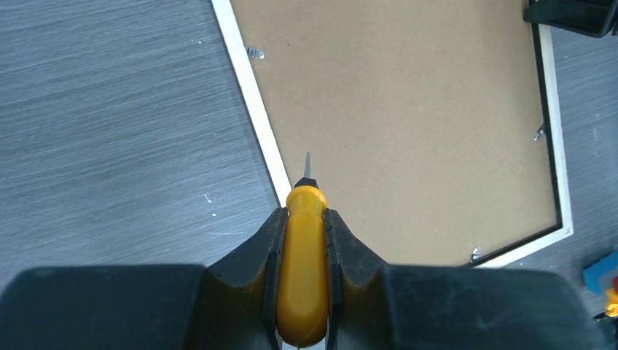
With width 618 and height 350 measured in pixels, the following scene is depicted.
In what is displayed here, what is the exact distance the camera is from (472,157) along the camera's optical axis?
1.159 ft

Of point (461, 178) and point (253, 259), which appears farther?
point (461, 178)

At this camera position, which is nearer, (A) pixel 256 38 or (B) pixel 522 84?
(A) pixel 256 38

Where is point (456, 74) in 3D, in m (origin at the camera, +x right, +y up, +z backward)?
(0.157, 0.109, -0.332)

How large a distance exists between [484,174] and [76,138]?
417 mm

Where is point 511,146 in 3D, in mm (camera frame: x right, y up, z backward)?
(236, 36, -364)

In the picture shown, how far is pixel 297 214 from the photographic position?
0.12m

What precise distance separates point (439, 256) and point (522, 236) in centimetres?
12.2

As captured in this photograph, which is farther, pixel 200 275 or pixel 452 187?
pixel 452 187

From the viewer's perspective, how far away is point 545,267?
1.364 feet

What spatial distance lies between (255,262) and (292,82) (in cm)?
24.4

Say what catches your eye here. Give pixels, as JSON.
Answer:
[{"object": "yellow-handled screwdriver", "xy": [302, 277]}]

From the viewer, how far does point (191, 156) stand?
0.30 m

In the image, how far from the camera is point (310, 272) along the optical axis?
0.07 meters

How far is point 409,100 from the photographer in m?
0.33

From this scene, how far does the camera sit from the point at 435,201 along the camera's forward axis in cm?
35.2

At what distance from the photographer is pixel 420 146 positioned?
337 millimetres

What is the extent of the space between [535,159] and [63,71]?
0.50m
